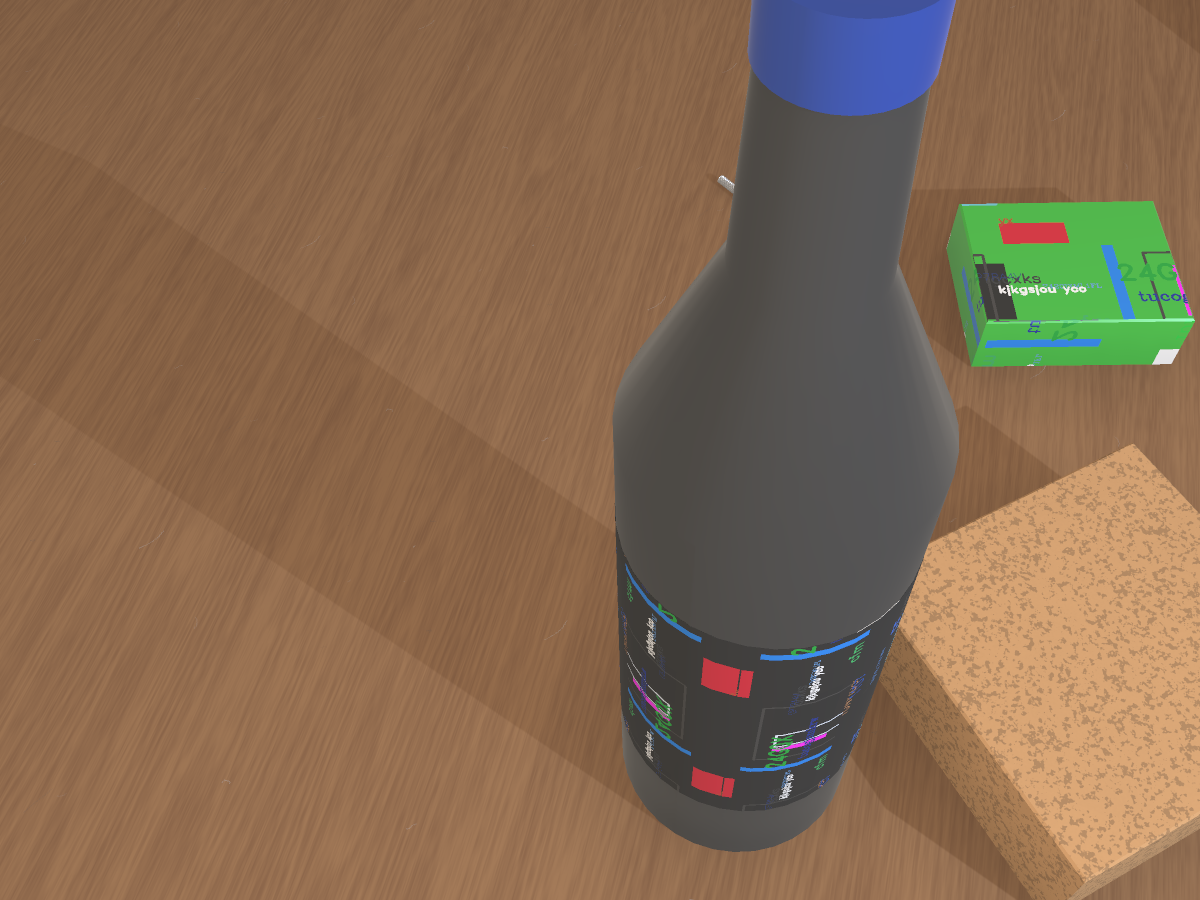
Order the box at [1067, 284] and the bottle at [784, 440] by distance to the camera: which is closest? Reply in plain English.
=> The bottle, by the look of it.
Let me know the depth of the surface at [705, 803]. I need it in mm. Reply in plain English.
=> Maybe 376 mm.
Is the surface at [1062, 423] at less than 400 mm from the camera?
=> nope
